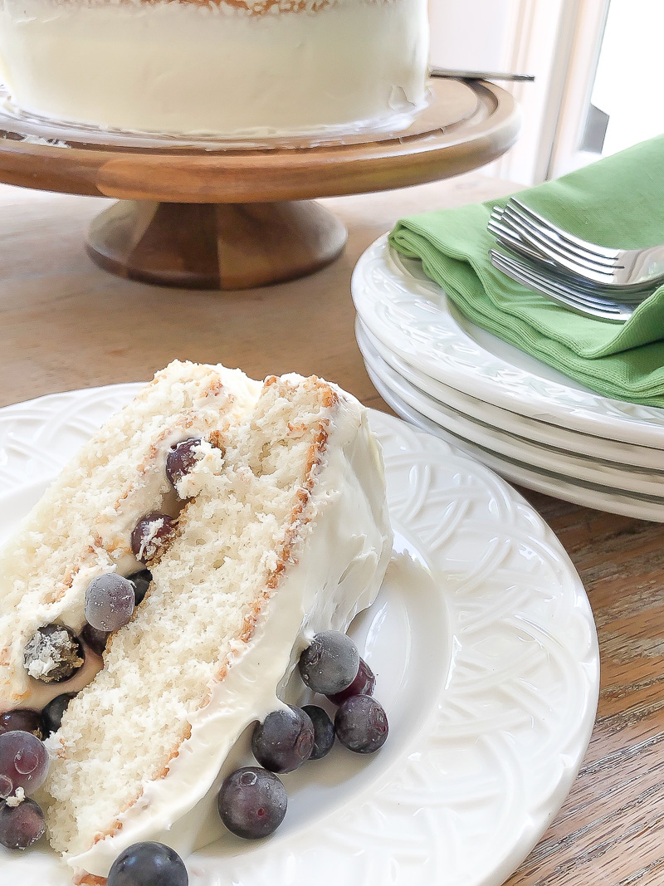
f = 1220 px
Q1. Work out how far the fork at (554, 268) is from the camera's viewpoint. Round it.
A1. The fork at (554, 268) sits about 0.49 metres away.

